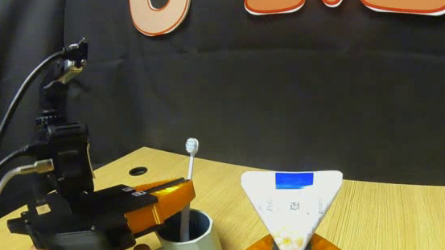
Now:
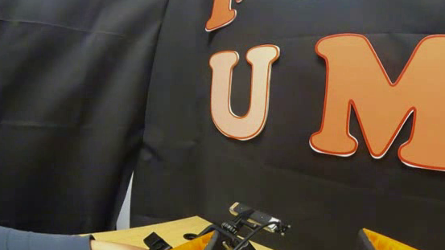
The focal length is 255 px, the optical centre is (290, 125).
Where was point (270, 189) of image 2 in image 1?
[213, 81]
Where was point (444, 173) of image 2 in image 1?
[423, 17]
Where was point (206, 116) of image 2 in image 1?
[128, 26]
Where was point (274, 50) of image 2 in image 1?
out of view
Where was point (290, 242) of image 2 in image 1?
[250, 146]
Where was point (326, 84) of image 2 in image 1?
out of view
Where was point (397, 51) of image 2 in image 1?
out of view
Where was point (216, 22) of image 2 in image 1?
out of view
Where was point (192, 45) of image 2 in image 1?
out of view
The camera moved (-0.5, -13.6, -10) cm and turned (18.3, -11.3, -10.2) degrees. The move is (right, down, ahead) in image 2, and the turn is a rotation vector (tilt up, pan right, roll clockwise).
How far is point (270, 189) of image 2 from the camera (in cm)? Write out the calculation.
Same point in image 1: (213, 81)
Lens distortion: too large to triangulate
Estimated depth ≈ 63.1 cm
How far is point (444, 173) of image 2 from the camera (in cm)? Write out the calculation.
Same point in image 1: (423, 17)
Lens distortion: too large to triangulate
Estimated depth ≈ 39.4 cm
